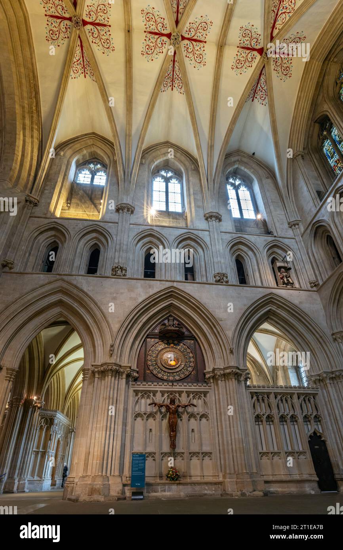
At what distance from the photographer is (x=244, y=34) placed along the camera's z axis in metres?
13.6

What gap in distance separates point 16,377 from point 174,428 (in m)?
8.26

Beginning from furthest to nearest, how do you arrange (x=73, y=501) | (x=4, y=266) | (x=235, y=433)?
(x=4, y=266) > (x=235, y=433) > (x=73, y=501)

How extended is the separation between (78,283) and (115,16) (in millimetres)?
11608

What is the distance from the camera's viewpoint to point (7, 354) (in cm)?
934

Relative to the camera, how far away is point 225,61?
1421 cm

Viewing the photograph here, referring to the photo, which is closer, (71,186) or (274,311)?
(274,311)

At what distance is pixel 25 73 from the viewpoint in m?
12.5

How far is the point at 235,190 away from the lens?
16.4 m

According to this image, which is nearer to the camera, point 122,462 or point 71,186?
point 122,462

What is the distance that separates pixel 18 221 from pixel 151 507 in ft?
34.5

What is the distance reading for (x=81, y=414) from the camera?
345 inches

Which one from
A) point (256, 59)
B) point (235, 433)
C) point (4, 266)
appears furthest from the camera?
point (256, 59)

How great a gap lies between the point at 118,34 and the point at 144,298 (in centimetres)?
1187

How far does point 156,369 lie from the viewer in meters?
10.2

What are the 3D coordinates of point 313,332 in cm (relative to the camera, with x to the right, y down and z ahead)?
(518, 208, 1108)

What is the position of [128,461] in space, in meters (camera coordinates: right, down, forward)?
(-1.20, 5.17, 8.45)

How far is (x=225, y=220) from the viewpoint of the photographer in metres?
14.2

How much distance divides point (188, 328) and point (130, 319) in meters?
2.19

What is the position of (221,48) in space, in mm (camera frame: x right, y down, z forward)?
(2303, -10343, 13883)

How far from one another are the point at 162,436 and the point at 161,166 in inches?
520

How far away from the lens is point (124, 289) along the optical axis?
11.0m

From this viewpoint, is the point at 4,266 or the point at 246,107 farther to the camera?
the point at 246,107
